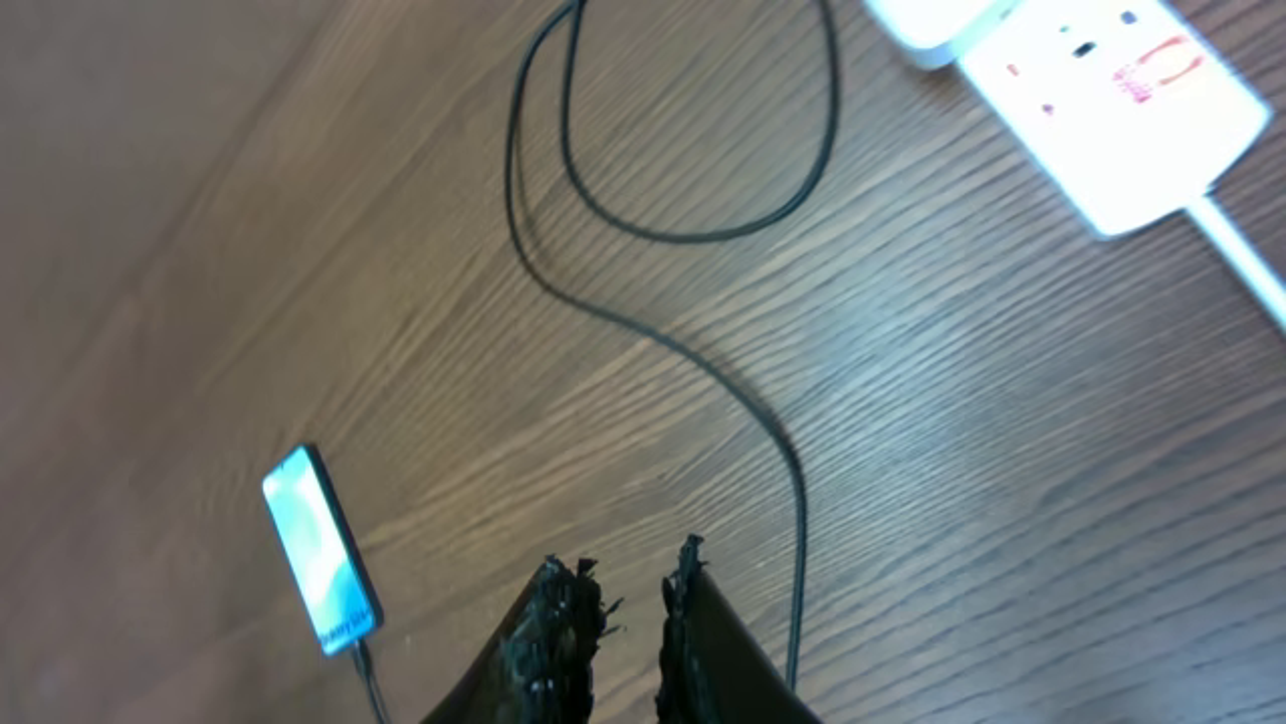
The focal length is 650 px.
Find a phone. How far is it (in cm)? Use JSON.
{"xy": [332, 580], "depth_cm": 51.0}
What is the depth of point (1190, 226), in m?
0.264
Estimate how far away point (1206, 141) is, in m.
0.241
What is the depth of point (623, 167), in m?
0.390
